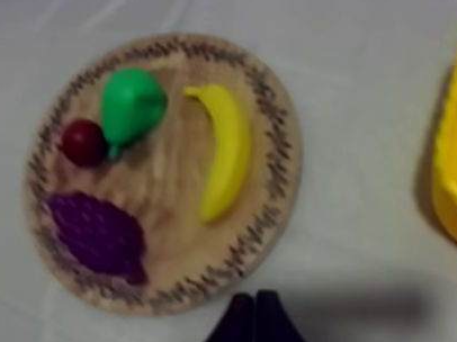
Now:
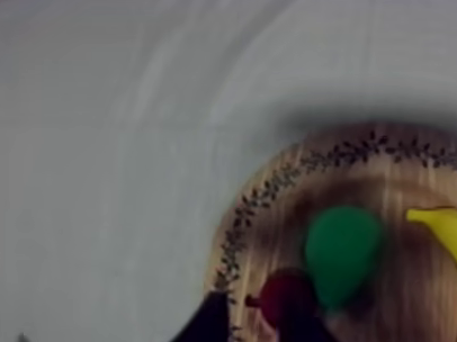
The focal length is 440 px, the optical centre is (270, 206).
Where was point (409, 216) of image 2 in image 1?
[185, 92]
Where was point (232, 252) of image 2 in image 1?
[60, 113]
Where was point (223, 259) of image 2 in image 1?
[52, 117]
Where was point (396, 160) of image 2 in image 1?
[188, 56]
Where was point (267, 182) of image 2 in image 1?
[97, 67]
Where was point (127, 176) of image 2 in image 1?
[10, 69]
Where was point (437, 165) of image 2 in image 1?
[216, 60]
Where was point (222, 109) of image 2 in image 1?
[86, 27]
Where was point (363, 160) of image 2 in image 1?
[165, 55]
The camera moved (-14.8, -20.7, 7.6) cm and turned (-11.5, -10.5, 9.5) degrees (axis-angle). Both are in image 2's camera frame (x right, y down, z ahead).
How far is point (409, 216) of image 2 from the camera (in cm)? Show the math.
In image 1: (185, 92)
Lens distortion: too large to triangulate
Estimated depth ≈ 35.1 cm
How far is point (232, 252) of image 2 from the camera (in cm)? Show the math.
In image 1: (60, 113)
Lens distortion: too large to triangulate
Estimated depth ≈ 39.6 cm
